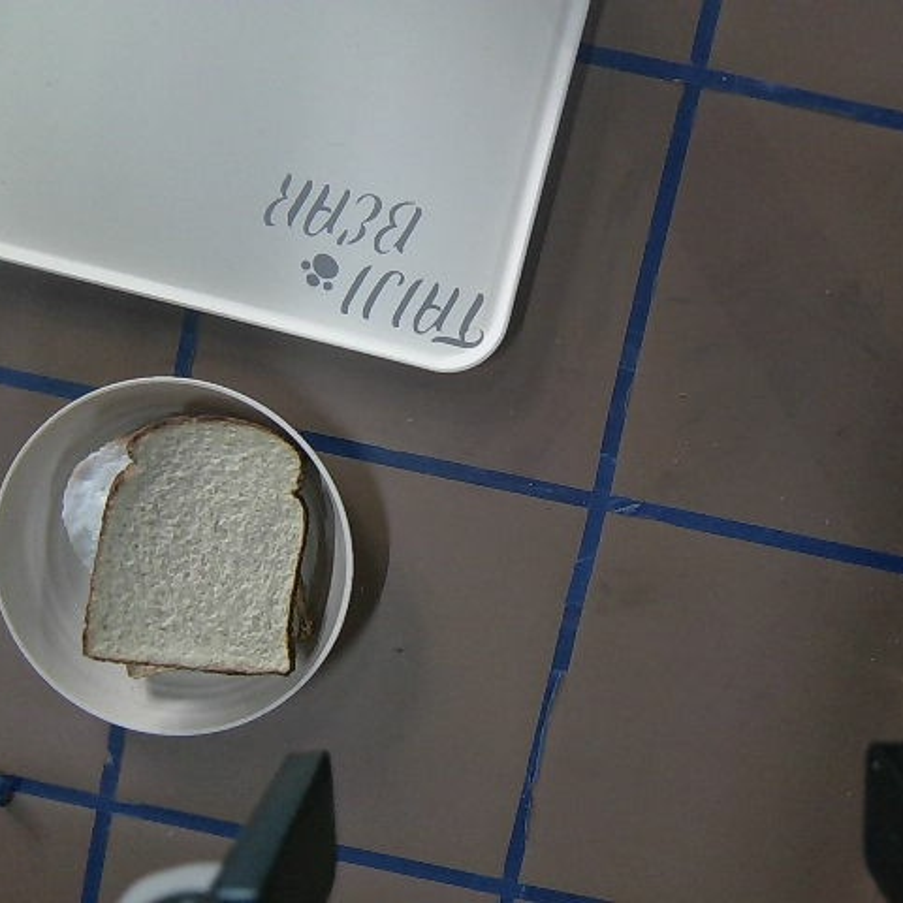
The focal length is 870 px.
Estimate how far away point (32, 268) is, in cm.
48.6
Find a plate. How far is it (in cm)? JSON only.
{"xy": [42, 578], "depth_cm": 49.3}
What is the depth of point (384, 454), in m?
0.495
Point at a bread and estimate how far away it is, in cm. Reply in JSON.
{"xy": [205, 518], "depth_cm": 46.4}
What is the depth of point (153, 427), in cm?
45.5
